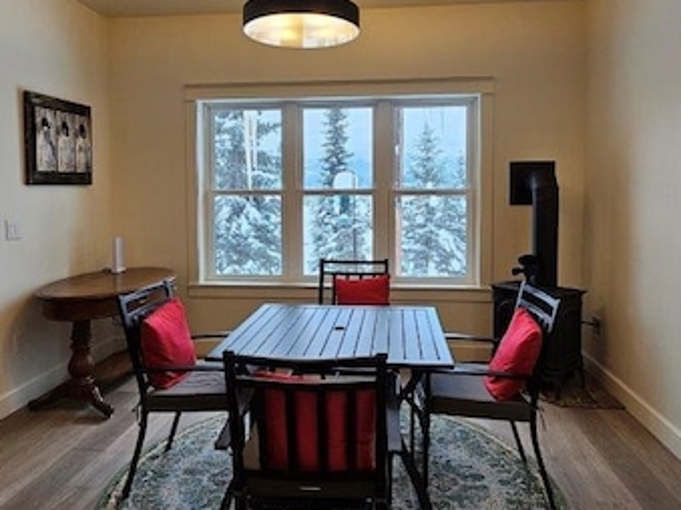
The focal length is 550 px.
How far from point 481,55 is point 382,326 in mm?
2347

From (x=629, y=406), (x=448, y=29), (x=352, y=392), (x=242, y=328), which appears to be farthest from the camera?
(x=448, y=29)

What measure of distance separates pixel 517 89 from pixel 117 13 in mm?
3055

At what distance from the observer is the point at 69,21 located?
370 cm

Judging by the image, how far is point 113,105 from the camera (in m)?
4.24

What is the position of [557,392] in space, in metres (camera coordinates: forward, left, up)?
(3.53, -1.36, -0.84)

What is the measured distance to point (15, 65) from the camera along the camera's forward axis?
321 centimetres

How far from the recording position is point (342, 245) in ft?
14.2

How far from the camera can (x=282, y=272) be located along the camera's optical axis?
174 inches

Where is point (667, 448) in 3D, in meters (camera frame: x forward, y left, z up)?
(2.86, -1.65, -0.96)

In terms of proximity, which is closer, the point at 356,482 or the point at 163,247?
the point at 356,482

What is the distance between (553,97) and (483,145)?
0.61m

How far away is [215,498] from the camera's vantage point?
96.0 inches

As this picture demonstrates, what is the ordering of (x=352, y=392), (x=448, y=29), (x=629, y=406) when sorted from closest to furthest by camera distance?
(x=352, y=392) < (x=629, y=406) < (x=448, y=29)

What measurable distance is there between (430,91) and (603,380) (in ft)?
7.56

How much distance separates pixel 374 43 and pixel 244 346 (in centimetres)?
263

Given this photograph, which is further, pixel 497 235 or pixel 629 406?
pixel 497 235

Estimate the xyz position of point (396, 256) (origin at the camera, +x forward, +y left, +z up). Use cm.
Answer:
(428, -44, 1)

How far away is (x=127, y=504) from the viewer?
2.39 metres

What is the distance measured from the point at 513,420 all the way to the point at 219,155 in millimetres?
3042

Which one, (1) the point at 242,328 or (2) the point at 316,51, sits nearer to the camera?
(1) the point at 242,328

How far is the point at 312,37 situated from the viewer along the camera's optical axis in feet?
8.11

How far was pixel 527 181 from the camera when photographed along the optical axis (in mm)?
3922
